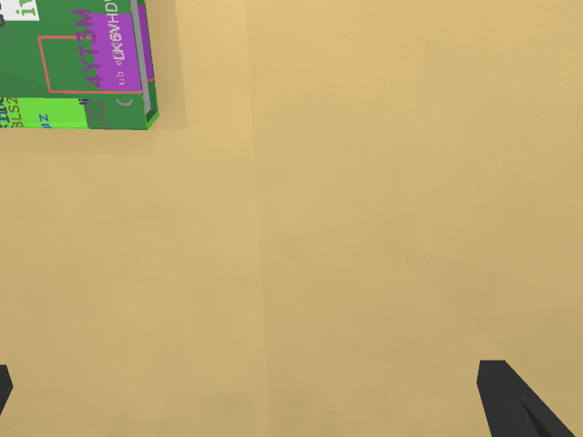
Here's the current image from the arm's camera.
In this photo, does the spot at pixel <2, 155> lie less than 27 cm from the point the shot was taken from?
Yep.
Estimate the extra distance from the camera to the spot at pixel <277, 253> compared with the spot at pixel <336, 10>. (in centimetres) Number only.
4.0
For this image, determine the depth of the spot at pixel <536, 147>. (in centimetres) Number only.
18.1
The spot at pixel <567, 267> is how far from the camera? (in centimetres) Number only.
20.0
